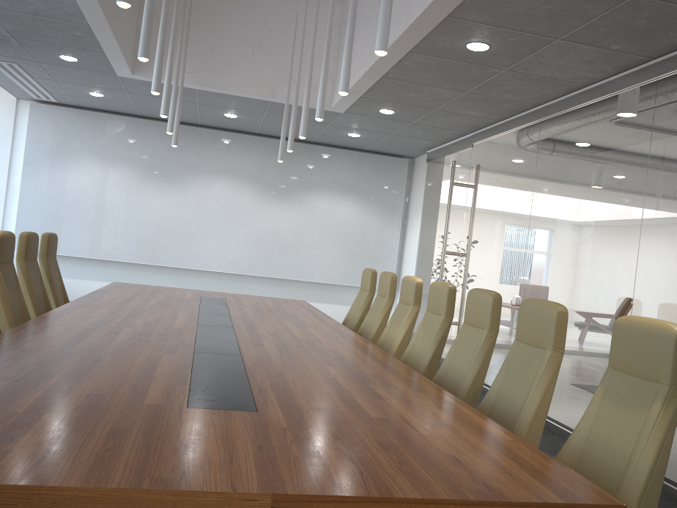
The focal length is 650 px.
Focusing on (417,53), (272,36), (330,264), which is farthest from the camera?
(330,264)

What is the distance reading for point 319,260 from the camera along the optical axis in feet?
39.0

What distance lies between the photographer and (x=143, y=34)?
4192 mm

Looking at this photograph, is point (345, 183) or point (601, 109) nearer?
point (601, 109)

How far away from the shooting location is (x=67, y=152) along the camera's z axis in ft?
36.1

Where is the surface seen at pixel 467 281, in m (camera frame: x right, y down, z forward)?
(1.81, 0.38, 9.06)

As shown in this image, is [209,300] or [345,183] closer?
[209,300]

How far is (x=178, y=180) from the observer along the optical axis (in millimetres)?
11361

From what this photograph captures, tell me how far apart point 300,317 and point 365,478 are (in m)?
4.24

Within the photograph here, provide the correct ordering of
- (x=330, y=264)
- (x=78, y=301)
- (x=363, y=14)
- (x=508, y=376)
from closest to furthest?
1. (x=508, y=376)
2. (x=78, y=301)
3. (x=363, y=14)
4. (x=330, y=264)

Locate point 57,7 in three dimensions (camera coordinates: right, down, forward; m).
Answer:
(-2.61, -2.29, 6.09)

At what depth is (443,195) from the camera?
34.2 feet

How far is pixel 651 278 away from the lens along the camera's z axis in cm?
532

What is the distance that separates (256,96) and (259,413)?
683 cm

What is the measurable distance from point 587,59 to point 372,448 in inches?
188

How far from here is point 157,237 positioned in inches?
445

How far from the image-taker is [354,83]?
24.5 ft

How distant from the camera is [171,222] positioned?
11.4 m

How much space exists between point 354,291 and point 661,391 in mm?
9636

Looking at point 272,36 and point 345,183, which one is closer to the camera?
point 272,36

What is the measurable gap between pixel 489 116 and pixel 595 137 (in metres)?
2.08

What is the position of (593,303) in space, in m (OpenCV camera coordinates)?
(2.41, 0.47, 6.08)

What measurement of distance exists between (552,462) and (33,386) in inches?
76.0
